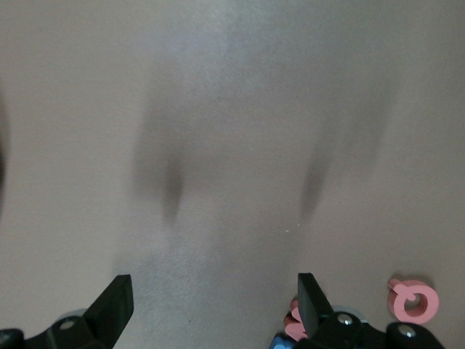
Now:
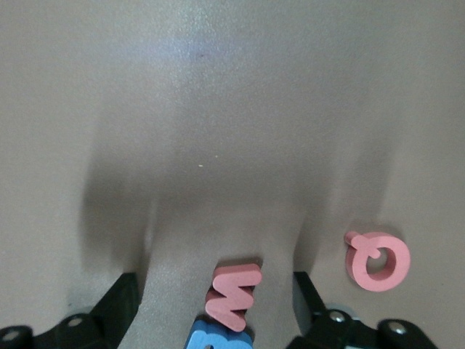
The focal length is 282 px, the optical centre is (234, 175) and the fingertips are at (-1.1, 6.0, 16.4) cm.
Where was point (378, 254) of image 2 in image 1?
[414, 297]
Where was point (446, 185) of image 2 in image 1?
out of view
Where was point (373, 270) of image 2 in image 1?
[409, 308]
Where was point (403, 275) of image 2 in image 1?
[433, 314]
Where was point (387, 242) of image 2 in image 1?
[421, 289]
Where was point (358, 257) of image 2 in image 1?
[398, 299]
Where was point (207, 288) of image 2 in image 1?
[285, 314]
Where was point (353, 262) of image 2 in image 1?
[394, 302]
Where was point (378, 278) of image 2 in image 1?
[413, 315]
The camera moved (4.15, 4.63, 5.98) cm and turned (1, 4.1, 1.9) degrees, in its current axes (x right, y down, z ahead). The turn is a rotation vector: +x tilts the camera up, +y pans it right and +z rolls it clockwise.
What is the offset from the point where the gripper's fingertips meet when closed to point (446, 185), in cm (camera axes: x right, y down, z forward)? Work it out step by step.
Match in image 1: out of view, so can't triangulate
Estimated depth ≈ 15.4 cm
Right of the camera ≈ 11.8 cm
Down from the camera ≈ 0.5 cm
From the fingertips = (right, down, depth) − fingertips = (11.8, 0.5, 15.4) − (-1.1, 6.0, 16.4) = (12.9, -5.5, -1.0) cm
Between the fingers? no
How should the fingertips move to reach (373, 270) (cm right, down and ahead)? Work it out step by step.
Match in image 1: (409, 308)
Lens distortion: small
With the camera's turn undone = (409, 308) rotated by (-1, -4.1, -1.9) degrees = (388, 303)
Shift in y = 303 − 270 = 33 px
Pixels from centre = 303 − 175 = 128 px
Depth = (focal length × move down − pixels from centre × move ahead) ÷ shift = (282 × 4.63 − 128 × 5.98) ÷ 33 = (1305.66 − 765.44) ÷ 33 = 540.22 ÷ 33 = 16.4 cm
Right of the camera ≈ 8.2 cm
Down from the camera ≈ 5.6 cm
From the fingertips = (right, down, depth) − fingertips = (8.2, 5.6, 16.4) − (-1.1, 6.0, 16.4) = (9.3, -0.4, 0.0) cm
Between the fingers? no
